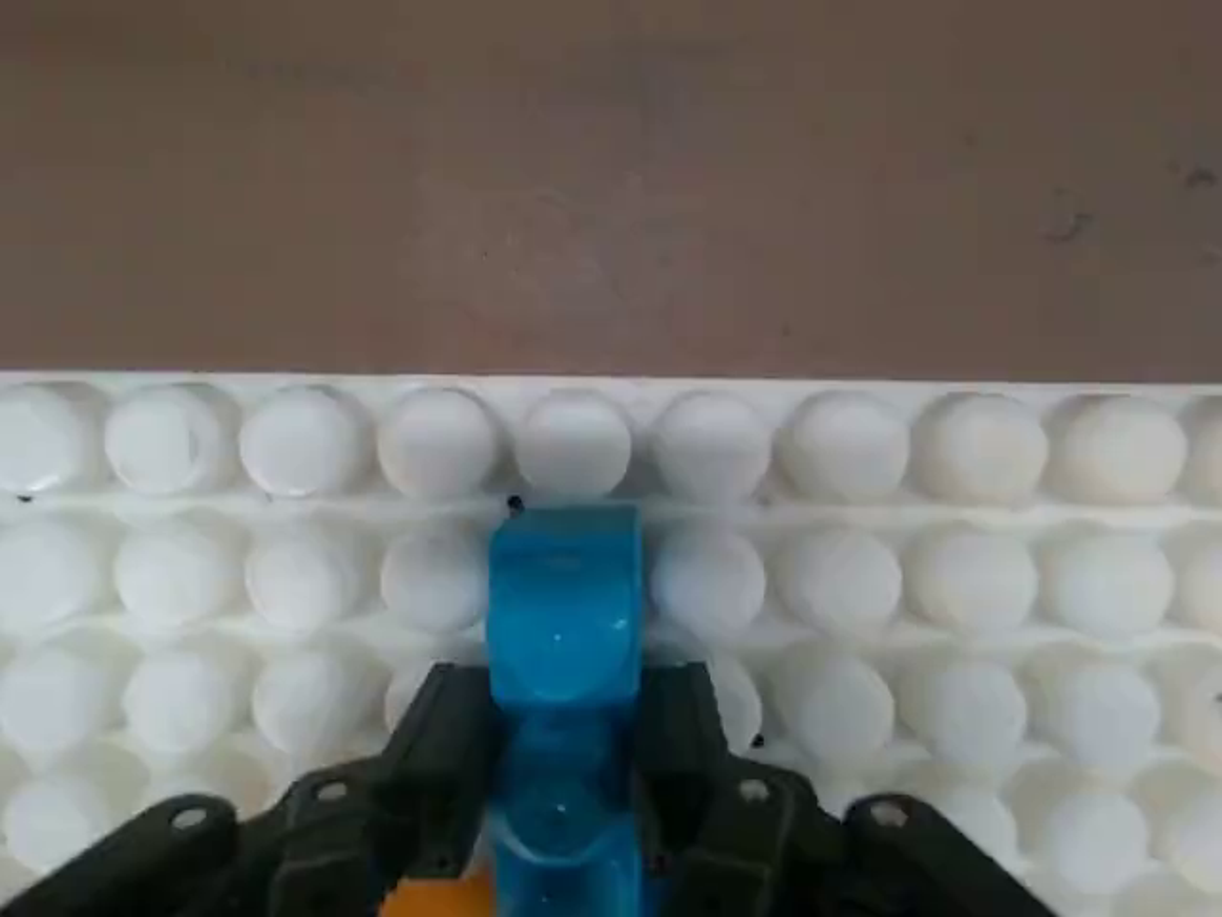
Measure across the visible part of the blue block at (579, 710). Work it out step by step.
Physical span ≈ 2.3 cm
Edges: (501, 711), (635, 710)
Span in pixels = √((635 - 501)² + (711 - 710)²) = 134 px
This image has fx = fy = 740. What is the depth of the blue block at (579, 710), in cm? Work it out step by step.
Distance = focal length × physical span / span in pixels = 740 × 2.3 / 134 = 12.7 cm
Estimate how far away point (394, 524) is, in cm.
17.8
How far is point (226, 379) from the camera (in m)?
0.18
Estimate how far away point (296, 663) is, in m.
0.17
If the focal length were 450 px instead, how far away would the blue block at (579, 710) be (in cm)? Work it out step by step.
Distance = focal length × physical span / span in pixels = 450 × 2.3 / 134 = 7.7 cm
